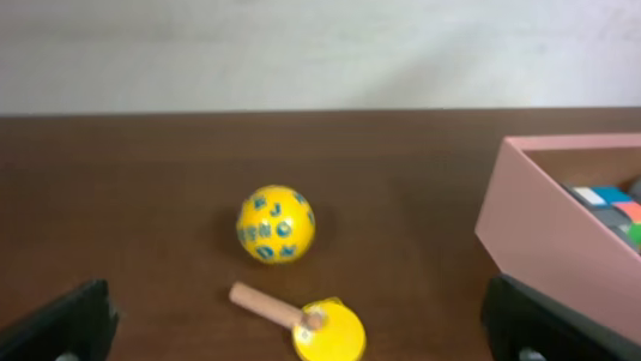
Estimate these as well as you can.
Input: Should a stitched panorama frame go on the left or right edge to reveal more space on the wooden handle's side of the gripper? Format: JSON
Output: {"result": "left"}
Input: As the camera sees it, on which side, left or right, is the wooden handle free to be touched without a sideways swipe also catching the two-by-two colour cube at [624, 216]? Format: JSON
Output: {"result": "left"}
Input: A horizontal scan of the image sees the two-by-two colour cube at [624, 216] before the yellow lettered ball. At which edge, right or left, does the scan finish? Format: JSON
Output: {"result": "left"}
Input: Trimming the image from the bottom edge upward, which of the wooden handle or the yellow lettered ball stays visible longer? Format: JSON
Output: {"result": "the yellow lettered ball"}
